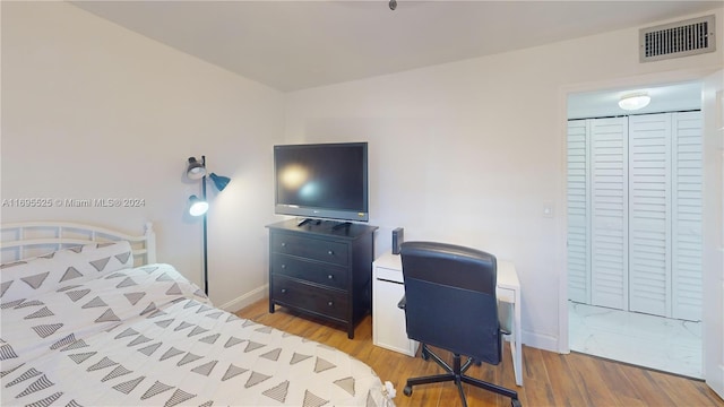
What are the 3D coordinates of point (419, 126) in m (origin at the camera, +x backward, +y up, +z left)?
(-2.68, 0.74, -0.55)

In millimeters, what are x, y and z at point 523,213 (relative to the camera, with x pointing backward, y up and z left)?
(-2328, -80, -1339)

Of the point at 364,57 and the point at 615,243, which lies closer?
the point at 364,57

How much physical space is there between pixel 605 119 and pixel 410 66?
2.24 meters

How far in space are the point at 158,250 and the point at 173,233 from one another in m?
0.17

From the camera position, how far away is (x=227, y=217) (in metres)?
2.86

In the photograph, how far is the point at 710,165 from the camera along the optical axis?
70.8 inches

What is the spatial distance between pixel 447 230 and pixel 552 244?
82 cm

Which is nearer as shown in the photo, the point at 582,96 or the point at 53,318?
the point at 53,318

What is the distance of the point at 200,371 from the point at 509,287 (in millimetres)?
1829

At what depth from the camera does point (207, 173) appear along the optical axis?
2580 millimetres

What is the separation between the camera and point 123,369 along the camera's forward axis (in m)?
1.13

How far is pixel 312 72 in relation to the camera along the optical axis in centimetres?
278

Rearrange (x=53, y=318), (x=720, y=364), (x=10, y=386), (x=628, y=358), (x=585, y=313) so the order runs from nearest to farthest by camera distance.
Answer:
1. (x=10, y=386)
2. (x=53, y=318)
3. (x=720, y=364)
4. (x=628, y=358)
5. (x=585, y=313)

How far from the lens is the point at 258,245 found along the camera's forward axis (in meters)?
3.23

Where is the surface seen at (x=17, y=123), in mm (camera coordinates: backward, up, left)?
(-1568, 446, 1927)

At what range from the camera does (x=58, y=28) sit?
1.70 meters

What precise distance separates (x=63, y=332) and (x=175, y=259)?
3.69 feet

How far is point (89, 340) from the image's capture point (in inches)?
51.6

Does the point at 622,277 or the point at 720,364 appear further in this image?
the point at 622,277

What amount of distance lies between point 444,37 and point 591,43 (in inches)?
42.9

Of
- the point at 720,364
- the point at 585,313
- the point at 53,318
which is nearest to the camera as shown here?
the point at 53,318

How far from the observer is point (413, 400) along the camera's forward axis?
177cm
